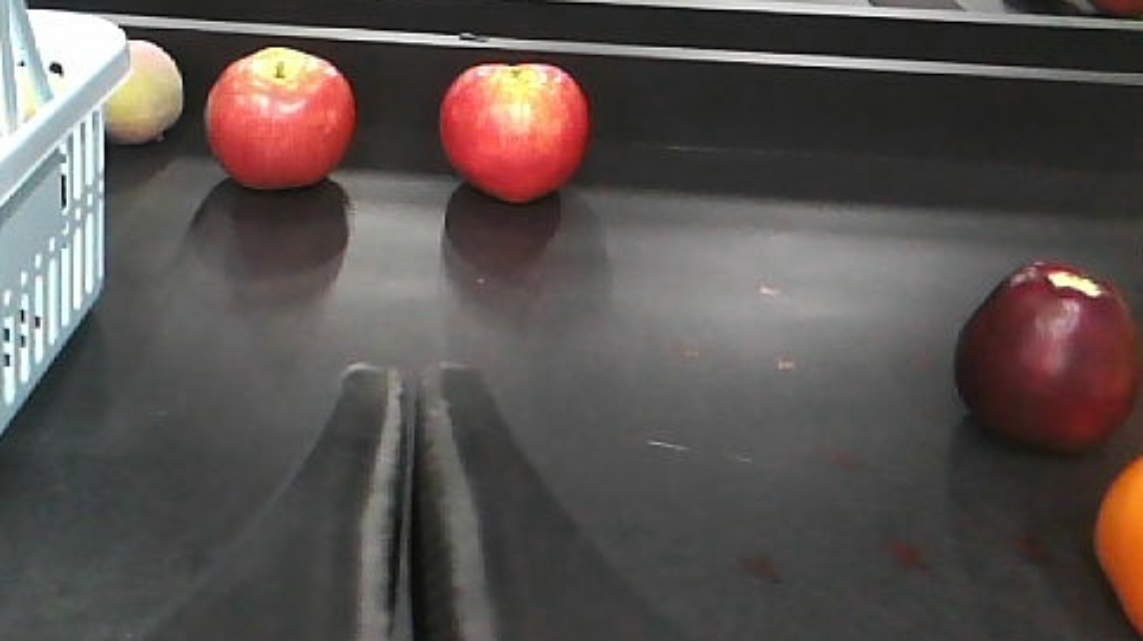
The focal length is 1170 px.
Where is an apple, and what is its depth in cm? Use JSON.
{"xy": [280, 109], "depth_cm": 73.5}
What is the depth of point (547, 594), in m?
0.077
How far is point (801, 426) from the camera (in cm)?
56.6
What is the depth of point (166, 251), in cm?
70.1
